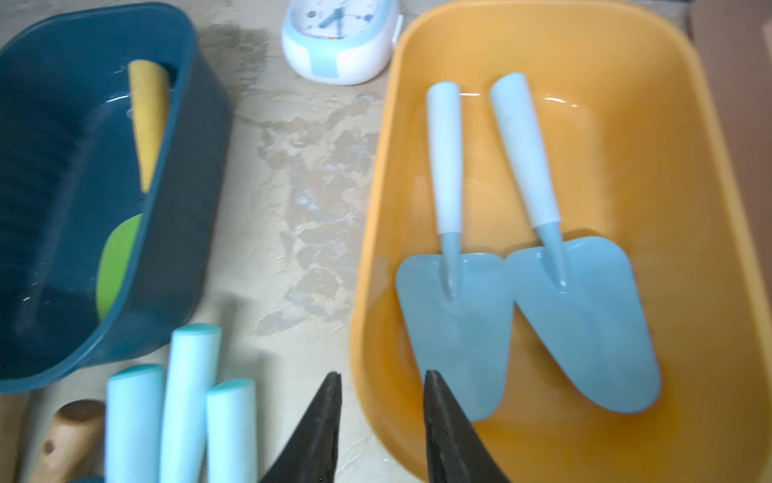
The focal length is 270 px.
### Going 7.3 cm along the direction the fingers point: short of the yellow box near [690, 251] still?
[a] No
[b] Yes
[a] No

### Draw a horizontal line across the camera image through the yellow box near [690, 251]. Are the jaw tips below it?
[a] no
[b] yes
[b] yes

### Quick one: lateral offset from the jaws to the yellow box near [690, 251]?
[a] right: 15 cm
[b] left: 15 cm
[a] right: 15 cm

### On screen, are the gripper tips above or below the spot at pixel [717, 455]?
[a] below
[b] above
[b] above

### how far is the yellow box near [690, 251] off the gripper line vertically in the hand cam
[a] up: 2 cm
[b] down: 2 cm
[a] up: 2 cm

